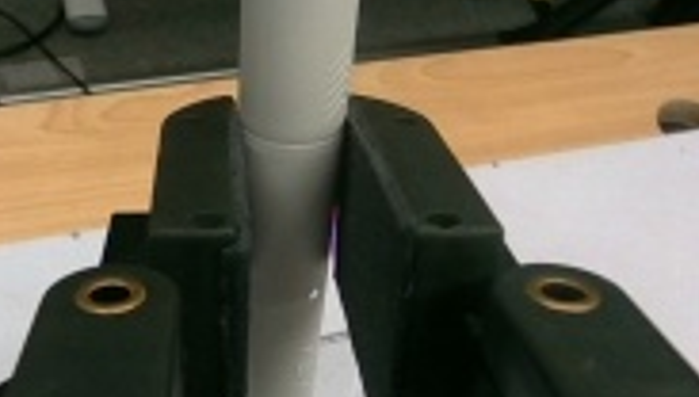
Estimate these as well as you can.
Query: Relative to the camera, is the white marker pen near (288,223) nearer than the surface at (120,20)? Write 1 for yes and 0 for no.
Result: 1
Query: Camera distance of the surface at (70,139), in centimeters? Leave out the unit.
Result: 38.9
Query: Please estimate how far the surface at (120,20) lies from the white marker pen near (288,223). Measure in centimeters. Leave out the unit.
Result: 148.7
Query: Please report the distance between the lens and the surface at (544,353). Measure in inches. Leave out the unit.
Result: 2.8
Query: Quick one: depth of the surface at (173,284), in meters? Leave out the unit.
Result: 0.076
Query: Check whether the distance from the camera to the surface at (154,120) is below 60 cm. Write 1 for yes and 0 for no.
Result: 1
